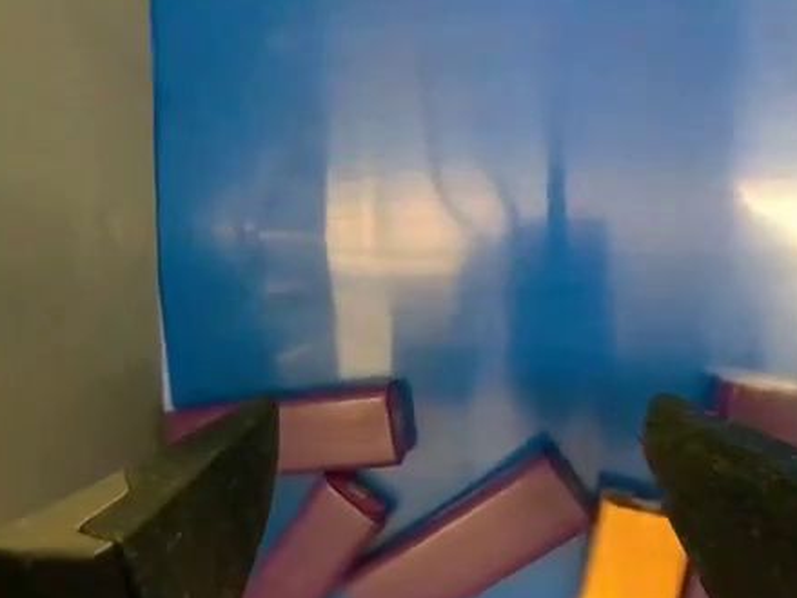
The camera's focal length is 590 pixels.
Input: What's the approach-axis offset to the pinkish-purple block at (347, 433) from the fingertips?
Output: The approach depth from the fingertips to the pinkish-purple block at (347, 433) is about 0.059 meters.
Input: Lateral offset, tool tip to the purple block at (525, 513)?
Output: The left-right offset of the purple block at (525, 513) with respect to the end effector is 0.021 meters right.
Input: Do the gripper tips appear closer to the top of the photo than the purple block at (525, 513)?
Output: Yes.
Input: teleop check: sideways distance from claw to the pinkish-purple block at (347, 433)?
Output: The lateral shift required before the jaws line up with the pinkish-purple block at (347, 433) is 0.031 meters left.
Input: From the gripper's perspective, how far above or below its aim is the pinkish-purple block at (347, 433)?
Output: On the wrist cam picture, the pinkish-purple block at (347, 433) is away from where the fingers aim, vertically, by 0.038 meters down.
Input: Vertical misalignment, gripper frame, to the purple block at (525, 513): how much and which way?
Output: In the tool frame, the up-or-down offset from the tool line to the purple block at (525, 513) is 0.055 meters down.
